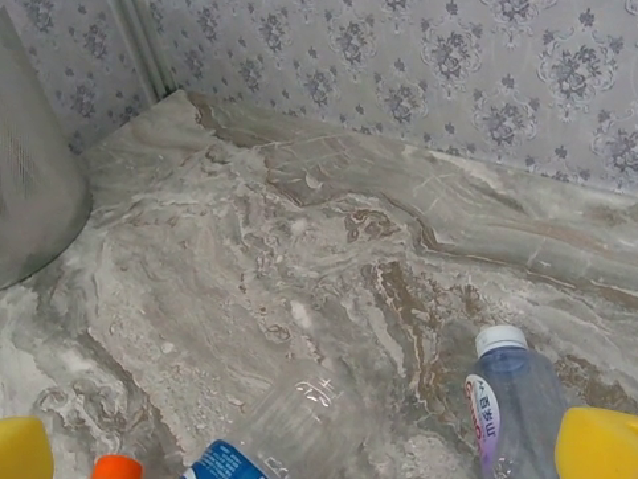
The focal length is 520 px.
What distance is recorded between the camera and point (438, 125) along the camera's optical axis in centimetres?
57.5

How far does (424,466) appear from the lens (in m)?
0.327

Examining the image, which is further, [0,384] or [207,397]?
[0,384]

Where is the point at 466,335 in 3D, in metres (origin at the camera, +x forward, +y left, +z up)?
(0.393, -0.111, -0.072)

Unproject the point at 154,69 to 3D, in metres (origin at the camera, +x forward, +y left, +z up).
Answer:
(0.803, 0.260, 0.268)

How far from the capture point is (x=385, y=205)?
0.516m

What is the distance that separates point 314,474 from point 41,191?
378 mm

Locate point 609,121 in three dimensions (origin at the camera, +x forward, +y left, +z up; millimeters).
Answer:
(465, -257, 105)

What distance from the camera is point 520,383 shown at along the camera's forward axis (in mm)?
306

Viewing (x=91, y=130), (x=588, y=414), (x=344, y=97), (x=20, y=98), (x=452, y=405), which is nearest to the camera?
(x=588, y=414)

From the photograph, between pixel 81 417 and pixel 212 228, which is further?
pixel 212 228

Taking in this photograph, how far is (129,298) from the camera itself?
47.3cm

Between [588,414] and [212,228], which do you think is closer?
[588,414]

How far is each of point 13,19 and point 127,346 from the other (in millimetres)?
476

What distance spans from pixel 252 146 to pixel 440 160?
228 millimetres

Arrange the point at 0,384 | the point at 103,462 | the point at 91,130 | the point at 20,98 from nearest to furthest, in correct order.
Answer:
the point at 103,462 < the point at 0,384 < the point at 20,98 < the point at 91,130

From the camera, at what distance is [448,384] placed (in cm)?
36.6

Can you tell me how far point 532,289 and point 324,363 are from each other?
0.573 feet

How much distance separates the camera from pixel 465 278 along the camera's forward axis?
0.433 meters

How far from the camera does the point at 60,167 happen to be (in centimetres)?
51.9

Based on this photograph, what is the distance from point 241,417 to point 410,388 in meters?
0.123

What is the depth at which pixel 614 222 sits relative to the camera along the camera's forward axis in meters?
0.454

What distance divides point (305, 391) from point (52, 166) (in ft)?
1.189
